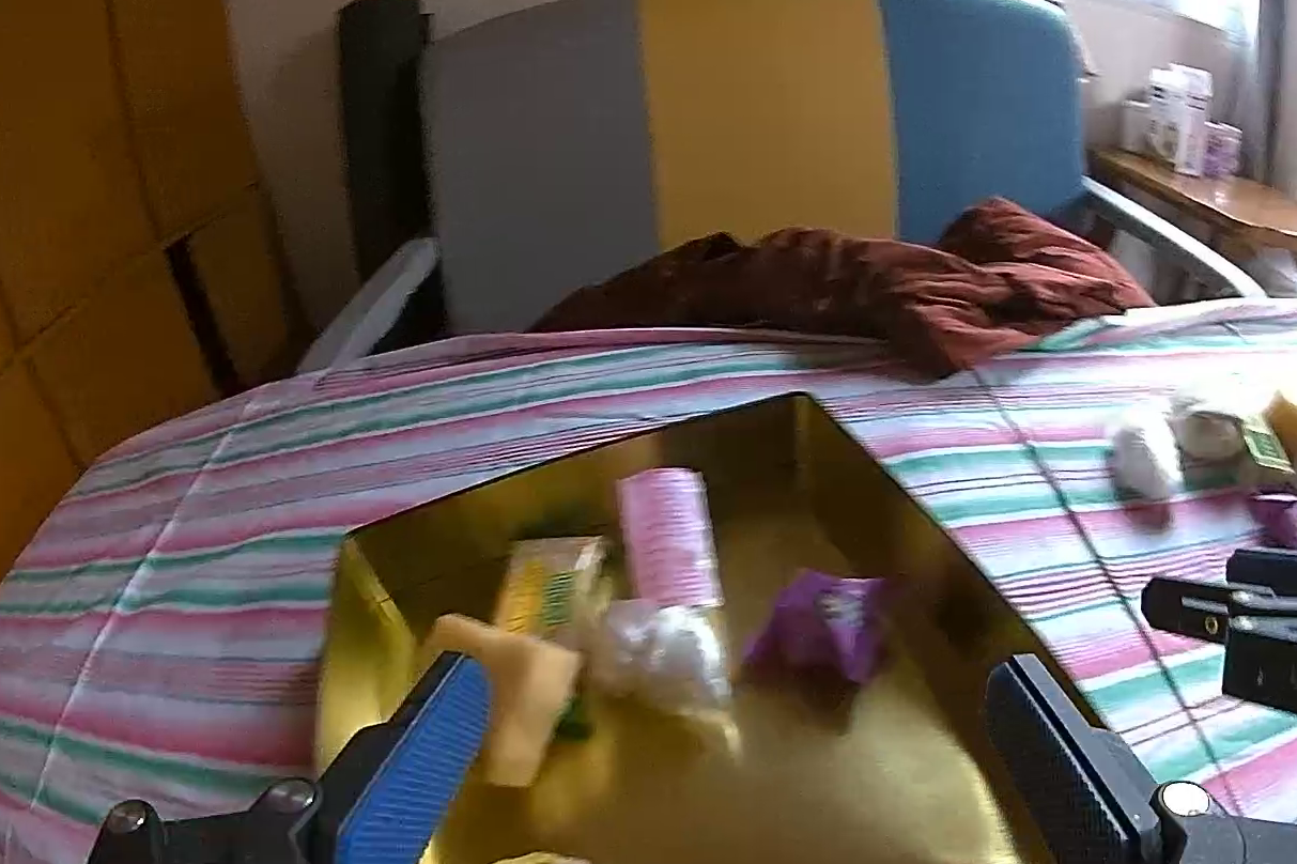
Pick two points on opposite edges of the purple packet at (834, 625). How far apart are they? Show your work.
True span ≈ 4.9 cm
Edges: (770, 616), (881, 633)
Span in pixels = √((881 - 770)² + (633 - 616)²) = 112 px
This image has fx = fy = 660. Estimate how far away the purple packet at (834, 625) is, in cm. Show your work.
Distance from the camera = focal length · true span / span in pixels = 660 · 4.9 / 112 = 28.9 cm
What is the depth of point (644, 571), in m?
0.29
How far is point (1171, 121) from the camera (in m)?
1.02
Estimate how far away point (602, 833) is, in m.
0.23
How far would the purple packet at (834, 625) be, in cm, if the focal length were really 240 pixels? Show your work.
Distance from the camera = focal length · true span / span in pixels = 240 · 4.9 / 112 = 10.5 cm
